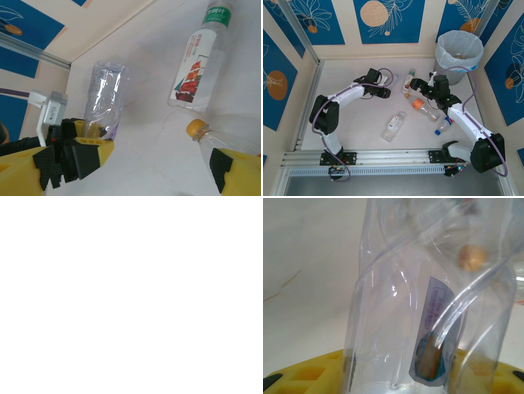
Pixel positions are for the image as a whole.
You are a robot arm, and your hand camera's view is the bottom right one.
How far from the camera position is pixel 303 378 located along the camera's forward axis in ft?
0.21

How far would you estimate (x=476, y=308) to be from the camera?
218 mm

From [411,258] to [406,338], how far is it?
96 mm

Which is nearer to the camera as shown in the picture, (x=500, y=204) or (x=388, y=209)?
(x=388, y=209)

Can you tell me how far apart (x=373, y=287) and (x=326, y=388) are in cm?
13.2

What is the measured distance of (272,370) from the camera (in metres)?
0.15

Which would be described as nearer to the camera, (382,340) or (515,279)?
(382,340)

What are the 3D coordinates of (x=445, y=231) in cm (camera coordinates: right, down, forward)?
(7.0, -8.8, 21.7)

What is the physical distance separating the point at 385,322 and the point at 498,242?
20.9cm

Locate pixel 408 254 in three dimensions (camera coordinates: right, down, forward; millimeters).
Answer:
(19, -51, 198)

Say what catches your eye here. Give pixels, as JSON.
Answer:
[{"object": "crushed clear plastic bottle", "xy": [425, 320]}]

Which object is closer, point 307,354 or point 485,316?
point 307,354

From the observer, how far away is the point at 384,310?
0.18 m

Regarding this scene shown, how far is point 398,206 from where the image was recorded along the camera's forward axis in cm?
20.2

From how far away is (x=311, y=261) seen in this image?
6.68 inches

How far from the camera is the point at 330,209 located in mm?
180

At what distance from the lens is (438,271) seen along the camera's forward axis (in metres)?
0.20

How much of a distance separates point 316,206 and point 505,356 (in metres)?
0.31
